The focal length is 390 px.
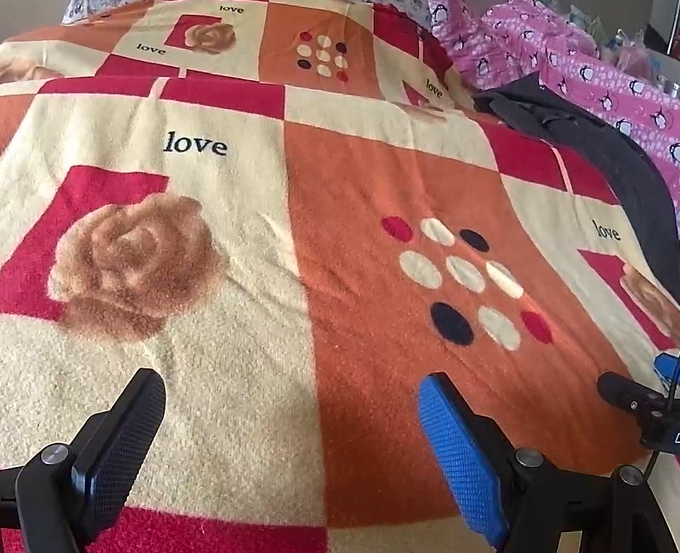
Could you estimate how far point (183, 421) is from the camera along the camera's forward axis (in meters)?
0.136

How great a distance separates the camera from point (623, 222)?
0.451 m

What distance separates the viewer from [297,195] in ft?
0.968

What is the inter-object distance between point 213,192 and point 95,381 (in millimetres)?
175

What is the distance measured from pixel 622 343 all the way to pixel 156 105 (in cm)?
46.5

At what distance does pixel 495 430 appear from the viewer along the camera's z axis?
8.8cm

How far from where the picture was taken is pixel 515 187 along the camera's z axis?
419 millimetres

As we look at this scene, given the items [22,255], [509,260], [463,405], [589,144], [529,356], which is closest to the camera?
[463,405]

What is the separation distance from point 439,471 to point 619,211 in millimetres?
519

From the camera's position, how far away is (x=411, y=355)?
7.87 inches

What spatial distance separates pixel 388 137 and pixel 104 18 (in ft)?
2.331

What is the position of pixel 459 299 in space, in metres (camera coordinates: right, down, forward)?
(0.080, 0.015, 0.252)

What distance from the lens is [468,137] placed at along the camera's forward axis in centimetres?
42.7

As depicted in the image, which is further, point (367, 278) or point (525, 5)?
point (525, 5)

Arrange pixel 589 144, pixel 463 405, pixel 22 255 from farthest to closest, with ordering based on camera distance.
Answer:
pixel 589 144
pixel 22 255
pixel 463 405

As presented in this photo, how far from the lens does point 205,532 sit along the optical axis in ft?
0.342

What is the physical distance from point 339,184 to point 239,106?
128mm

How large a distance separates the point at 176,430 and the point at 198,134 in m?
0.259

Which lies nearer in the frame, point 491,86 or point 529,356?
point 529,356

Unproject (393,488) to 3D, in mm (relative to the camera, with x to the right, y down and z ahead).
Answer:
(23, 83, 138)

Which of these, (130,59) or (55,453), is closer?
(55,453)

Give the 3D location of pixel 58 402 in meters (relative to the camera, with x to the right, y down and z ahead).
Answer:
(-0.112, 0.052, 0.121)

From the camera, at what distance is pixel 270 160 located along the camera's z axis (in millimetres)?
313
